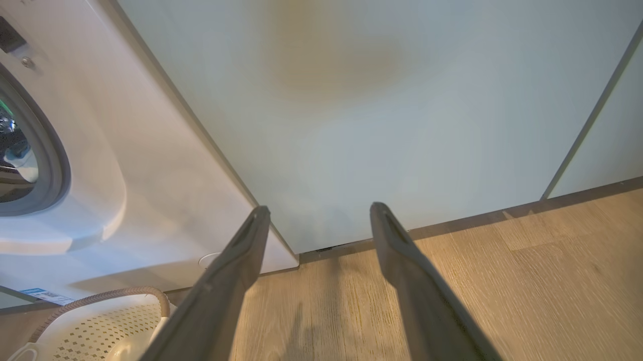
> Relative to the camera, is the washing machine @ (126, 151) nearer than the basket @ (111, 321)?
yep
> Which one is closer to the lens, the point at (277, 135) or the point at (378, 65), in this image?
the point at (378, 65)
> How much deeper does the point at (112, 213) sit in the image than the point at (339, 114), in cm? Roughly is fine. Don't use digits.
nine centimetres
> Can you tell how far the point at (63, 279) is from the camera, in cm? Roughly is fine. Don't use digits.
forty-four centimetres
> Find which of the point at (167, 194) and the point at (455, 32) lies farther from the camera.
the point at (167, 194)
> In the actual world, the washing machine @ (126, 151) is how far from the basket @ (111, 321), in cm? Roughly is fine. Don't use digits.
forty-one centimetres
